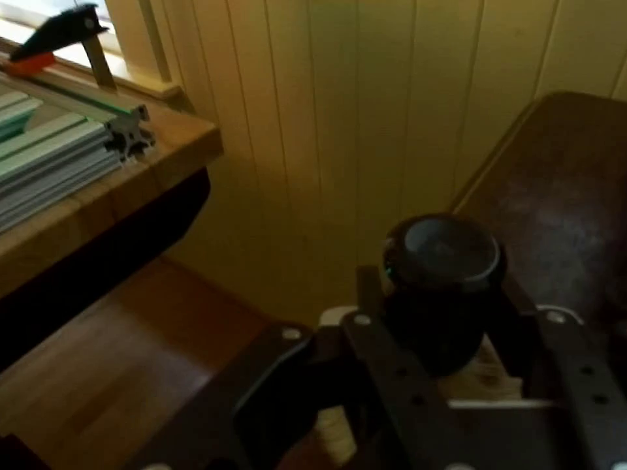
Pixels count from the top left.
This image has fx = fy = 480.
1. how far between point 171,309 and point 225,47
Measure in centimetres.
81.0
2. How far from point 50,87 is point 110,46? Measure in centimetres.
72.8
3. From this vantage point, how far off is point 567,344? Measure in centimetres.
10.4
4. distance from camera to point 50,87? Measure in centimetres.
41.3
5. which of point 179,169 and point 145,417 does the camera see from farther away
point 145,417
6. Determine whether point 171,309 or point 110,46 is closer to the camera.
point 110,46
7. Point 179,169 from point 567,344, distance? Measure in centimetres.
35.3
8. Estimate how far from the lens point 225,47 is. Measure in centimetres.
81.4
